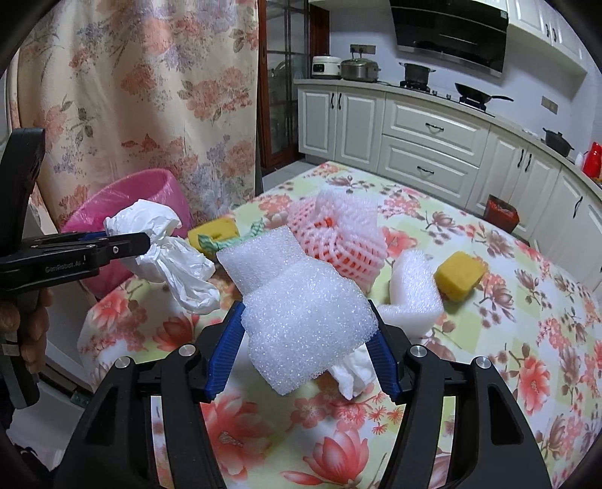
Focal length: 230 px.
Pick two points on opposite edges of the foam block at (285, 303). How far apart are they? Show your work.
Physical span ≈ 5.1 cm
Endpoints: (244, 327), (338, 274)
Span in pixels = √((338 - 244)² + (327 - 274)²) = 108 px
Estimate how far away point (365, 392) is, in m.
0.170
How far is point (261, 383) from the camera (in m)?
0.181
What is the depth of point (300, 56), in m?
1.644
